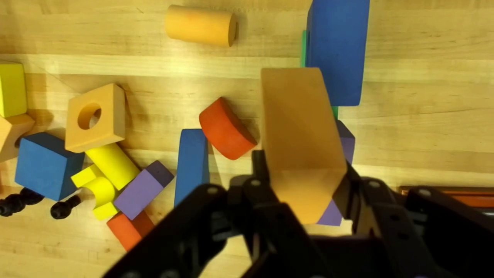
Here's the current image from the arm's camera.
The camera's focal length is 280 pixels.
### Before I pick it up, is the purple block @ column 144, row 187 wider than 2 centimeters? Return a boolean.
True

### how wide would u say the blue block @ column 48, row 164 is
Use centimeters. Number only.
7.7

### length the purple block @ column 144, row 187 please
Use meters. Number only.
0.085

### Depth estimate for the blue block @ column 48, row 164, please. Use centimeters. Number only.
39.8

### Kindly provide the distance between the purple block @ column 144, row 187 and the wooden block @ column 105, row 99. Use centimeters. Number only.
12.6

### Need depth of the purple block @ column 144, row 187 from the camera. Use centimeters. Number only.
38.0

